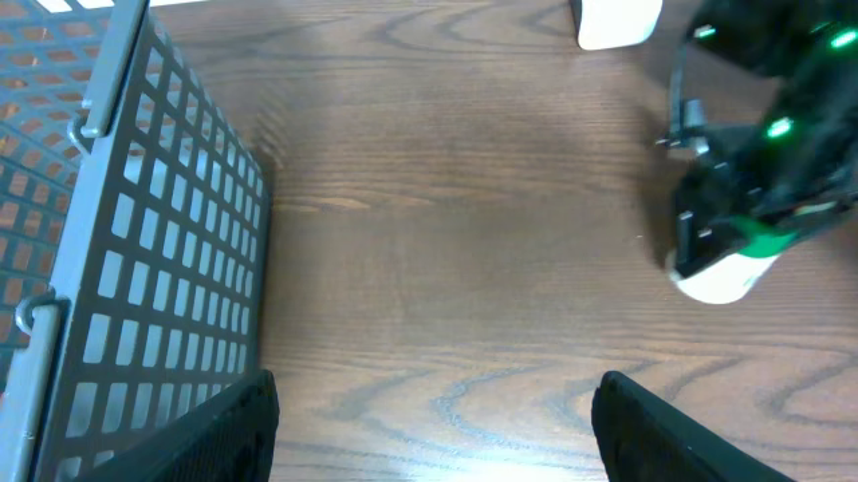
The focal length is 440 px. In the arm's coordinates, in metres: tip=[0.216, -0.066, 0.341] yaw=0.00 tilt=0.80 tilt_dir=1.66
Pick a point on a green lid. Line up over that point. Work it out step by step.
Green lid: pixel (770, 240)
Going straight down, the gripper lands at: (459, 397)
Offset right in the picture ~ 0.230 m
Offset up in the picture ~ 0.110 m
Picture right, in the arm's axes = (cos(yaw), sin(yaw)) = (cos(0.00), sin(0.00)) = (1.000, 0.000)
Picture up, in the arm's axes = (-sin(yaw), cos(yaw)) = (0.000, 1.000)
Move = offset right * picture right + offset up * picture up = 0.230 * (1.000, 0.000) + 0.110 * (0.000, 1.000) = (0.230, 0.110) m
Target = tip + move = (0.216, -0.066) + (0.230, 0.110) = (0.446, 0.044) m
Length of the move = sqrt(0.230**2 + 0.110**2) = 0.255 m
Lined up to begin with (within 0.02 m)? 0.255 >= 0.02, so no
